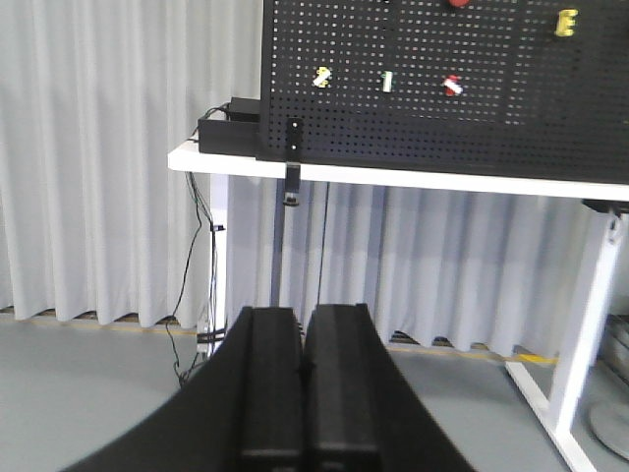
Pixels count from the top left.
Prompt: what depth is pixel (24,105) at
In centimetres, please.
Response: 169 cm.

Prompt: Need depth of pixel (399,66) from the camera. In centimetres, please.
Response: 94 cm.

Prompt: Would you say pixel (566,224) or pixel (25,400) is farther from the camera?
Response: Pixel (566,224).

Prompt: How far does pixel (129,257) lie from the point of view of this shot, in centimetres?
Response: 187 cm.

